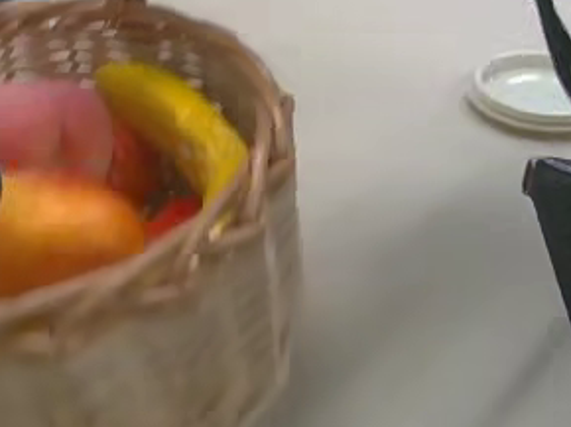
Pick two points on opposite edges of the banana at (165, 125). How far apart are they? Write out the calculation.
Real size ≈ 2.9 cm
Endpoints: (148, 143), (199, 92)
Size in pixels = √((199 - 148)² + (143 - 92)²) = 72 px
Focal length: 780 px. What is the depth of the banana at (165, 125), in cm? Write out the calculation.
Distance = focal length · real size / size in pixels = 780 · 2.9 / 72 = 31.4 cm
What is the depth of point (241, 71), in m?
0.287
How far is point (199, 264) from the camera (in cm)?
20.6
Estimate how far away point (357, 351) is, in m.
0.326
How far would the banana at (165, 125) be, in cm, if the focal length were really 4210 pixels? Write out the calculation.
Distance = focal length · real size / size in pixels = 4210 · 2.9 / 72 = 169.6 cm
